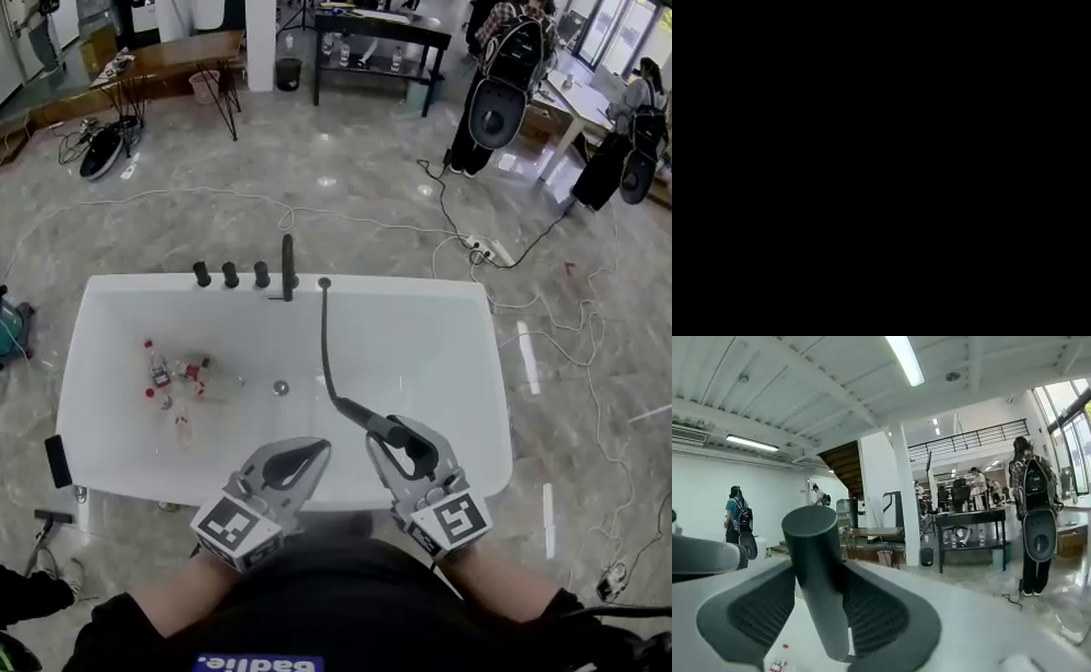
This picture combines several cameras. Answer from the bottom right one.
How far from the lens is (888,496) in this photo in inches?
149.11

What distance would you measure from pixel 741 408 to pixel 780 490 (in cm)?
311.9

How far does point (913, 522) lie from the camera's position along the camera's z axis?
3.094 m

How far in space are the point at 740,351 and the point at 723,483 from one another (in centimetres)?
341.9

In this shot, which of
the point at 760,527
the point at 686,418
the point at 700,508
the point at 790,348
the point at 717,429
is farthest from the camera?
the point at 760,527

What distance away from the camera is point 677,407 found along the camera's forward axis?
0.929 meters

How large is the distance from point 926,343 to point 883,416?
1.749 m

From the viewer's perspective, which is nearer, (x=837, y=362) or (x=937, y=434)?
(x=837, y=362)

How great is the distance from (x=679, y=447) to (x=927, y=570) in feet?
17.421

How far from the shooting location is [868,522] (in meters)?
3.606

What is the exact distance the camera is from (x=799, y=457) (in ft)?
13.631

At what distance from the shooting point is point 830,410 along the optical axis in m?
2.617

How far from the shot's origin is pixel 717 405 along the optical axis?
1.452 meters

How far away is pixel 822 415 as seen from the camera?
273.5 cm

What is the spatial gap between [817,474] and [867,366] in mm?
4844

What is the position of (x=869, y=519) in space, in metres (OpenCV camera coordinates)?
(-0.248, 0.328, 3.601)

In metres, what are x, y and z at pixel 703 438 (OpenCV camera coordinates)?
(-3.383, -1.227, 1.825)

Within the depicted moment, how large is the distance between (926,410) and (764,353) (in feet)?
9.174

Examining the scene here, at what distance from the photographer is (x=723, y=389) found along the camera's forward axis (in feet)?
4.015

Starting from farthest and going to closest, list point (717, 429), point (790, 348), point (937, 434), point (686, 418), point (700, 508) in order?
1. point (937, 434)
2. point (700, 508)
3. point (717, 429)
4. point (686, 418)
5. point (790, 348)

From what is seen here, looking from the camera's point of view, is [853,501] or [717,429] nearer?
[717,429]

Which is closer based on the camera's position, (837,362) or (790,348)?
(790,348)

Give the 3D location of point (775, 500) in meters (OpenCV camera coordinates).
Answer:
(-3.162, -0.028, 4.328)
